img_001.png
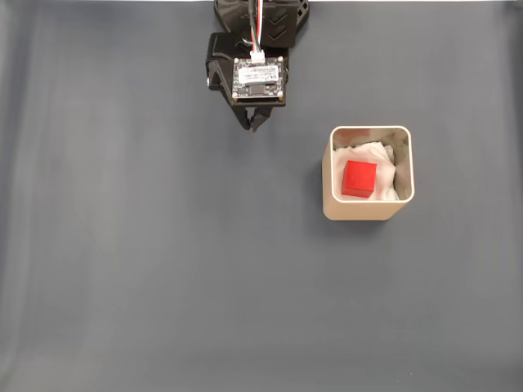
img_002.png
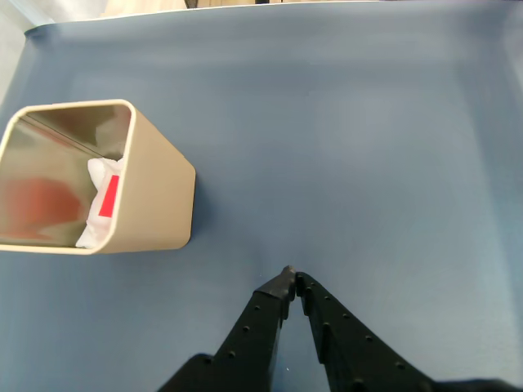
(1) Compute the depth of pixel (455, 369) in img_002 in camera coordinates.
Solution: 5.9in
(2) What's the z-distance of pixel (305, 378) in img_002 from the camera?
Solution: 6.1in
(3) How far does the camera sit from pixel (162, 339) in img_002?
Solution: 6.9in
